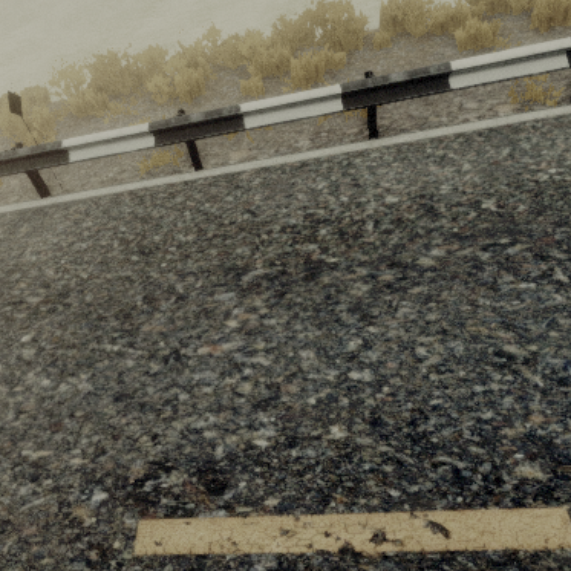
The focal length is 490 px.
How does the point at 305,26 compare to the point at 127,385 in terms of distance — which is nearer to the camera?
the point at 127,385

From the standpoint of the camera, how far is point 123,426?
11.1 ft

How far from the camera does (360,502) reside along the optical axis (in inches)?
116

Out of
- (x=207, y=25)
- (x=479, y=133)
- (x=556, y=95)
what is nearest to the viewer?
(x=479, y=133)

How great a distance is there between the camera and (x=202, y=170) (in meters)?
5.43

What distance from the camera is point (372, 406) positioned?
3279 mm

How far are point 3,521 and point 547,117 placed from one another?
224 inches

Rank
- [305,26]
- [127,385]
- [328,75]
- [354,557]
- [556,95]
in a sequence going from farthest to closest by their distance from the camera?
[305,26] > [328,75] > [556,95] > [127,385] > [354,557]

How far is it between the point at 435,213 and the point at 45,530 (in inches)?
144

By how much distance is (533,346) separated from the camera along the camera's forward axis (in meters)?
3.41

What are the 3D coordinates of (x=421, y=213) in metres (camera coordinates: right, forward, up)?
(1.13, 4.36, 0.65)

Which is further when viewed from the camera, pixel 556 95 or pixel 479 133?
pixel 556 95

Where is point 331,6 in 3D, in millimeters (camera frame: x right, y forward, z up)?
(664, 6755, 4047)

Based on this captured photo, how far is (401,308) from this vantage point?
3.72 m

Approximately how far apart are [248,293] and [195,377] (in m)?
0.82

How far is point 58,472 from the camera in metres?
3.23

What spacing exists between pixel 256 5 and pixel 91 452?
10750mm

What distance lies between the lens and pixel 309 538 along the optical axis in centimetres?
285

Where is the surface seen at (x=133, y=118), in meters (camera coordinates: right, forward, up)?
(-2.29, 6.87, 2.52)

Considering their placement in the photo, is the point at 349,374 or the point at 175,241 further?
the point at 175,241

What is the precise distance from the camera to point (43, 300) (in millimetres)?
4304

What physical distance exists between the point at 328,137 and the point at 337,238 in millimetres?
1896

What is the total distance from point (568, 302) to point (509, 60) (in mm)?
2342
